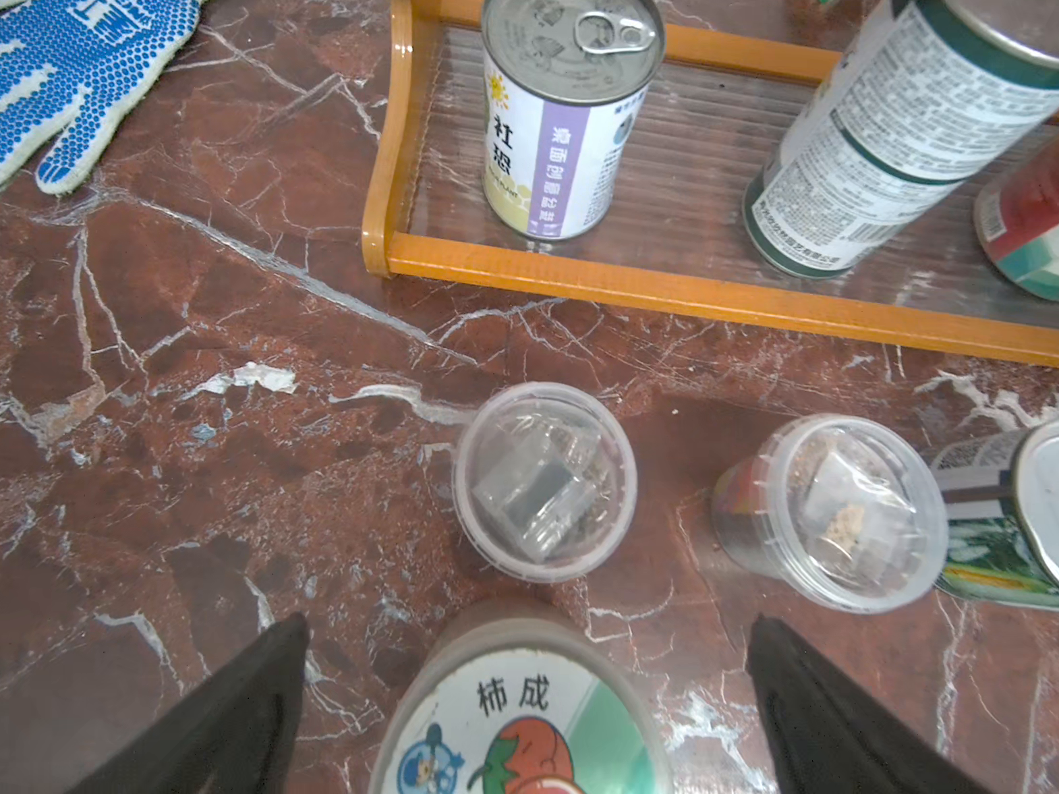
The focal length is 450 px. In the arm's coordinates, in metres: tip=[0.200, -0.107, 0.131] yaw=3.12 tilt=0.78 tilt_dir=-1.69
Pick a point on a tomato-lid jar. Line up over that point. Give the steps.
Tomato-lid jar: at (524, 720)
Where the gripper would land: (499, 586)
Offset right in the picture ≈ 0.004 m
Offset up in the picture ≈ -0.025 m
Picture right, in the arm's axes = (cos(yaw), sin(yaw)) = (cos(3.12), sin(3.12)) = (-1.000, 0.022)
Picture up, in the arm's axes = (-sin(yaw), cos(yaw)) = (-0.022, -1.000)
Move = offset right × picture right + offset up × picture up = 0.004 × (-1.000, 0.022) + (-0.025) × (-0.022, -1.000) = (-0.003, 0.025) m
Target = tip + move = (0.200, -0.107) + (-0.003, 0.025) = (0.197, -0.082) m
Length of the move = √((-0.003)² + 0.025²) = 0.025 m
Lined up to begin with (within 0.02 m)? 0.025 ≥ 0.02, so no
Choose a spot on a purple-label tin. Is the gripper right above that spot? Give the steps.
Purple-label tin: at (562, 118)
Where the gripper would land: (499, 586)
Offset right in the picture ≈ 0.019 m
Offset up in the picture ≈ 0.166 m
Picture right, in the arm's axes = (cos(yaw), sin(yaw)) = (cos(3.12), sin(3.12)) = (-1.000, 0.022)
Picture up, in the arm's axes = (-sin(yaw), cos(yaw)) = (-0.022, -1.000)
Move = offset right × picture right + offset up × picture up = 0.019 × (-1.000, 0.022) + 0.166 × (-0.022, -1.000) = (-0.023, -0.166) m
Target = tip + move = (0.200, -0.107) + (-0.023, -0.166) = (0.177, -0.273) m
Length of the move = √((-0.023)² + (-0.166)²) = 0.168 m
Lined up (within 0.02 m)? 0.168 ≥ 0.02, so no
